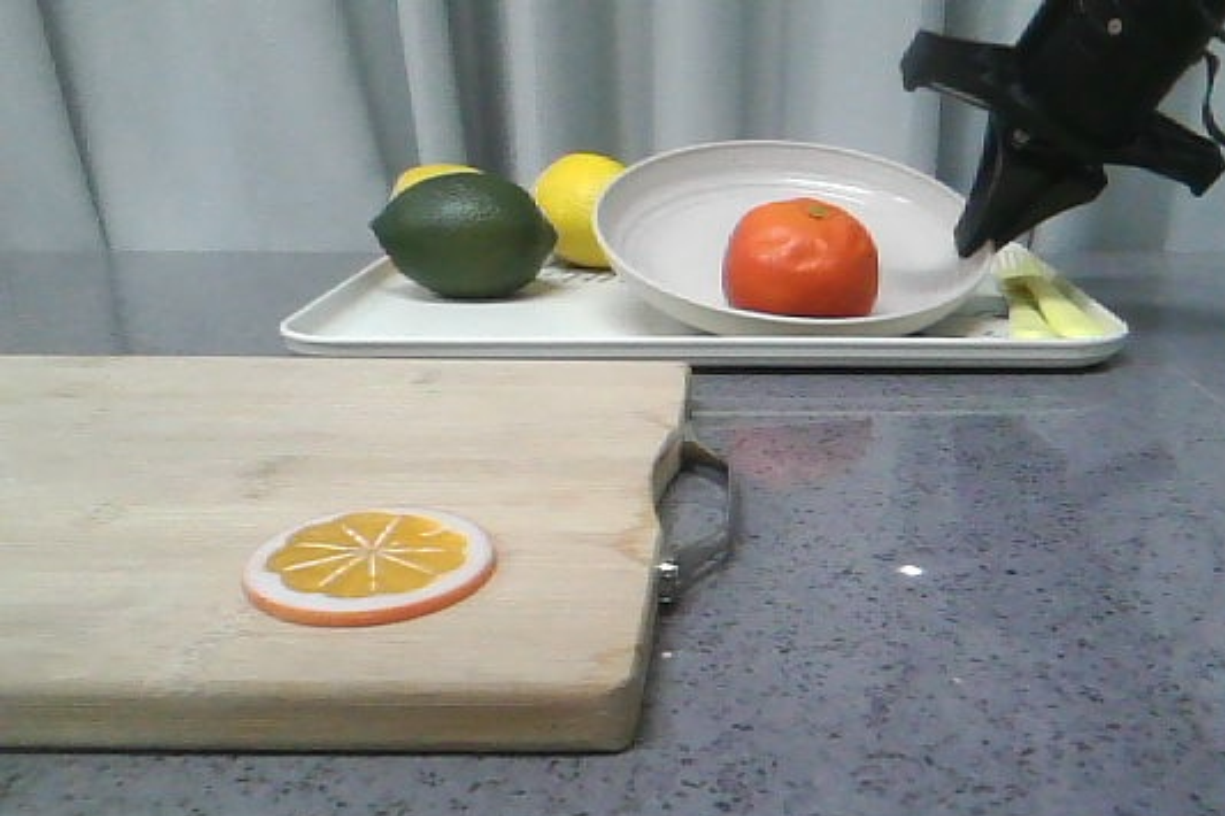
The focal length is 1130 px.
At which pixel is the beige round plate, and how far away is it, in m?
(667, 224), 0.593 m
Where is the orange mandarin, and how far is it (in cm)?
(782, 256), 47.8 cm
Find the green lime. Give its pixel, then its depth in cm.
(444, 235), 57.3 cm
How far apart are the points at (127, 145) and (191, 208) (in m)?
0.05
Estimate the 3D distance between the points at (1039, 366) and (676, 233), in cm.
21.0
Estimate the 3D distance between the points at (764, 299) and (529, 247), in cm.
16.5
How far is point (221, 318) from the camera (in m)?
0.78
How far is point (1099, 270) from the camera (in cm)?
77.2
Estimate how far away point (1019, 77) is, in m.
0.50
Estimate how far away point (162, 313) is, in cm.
78.0
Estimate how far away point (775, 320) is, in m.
0.48
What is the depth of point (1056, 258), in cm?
76.0
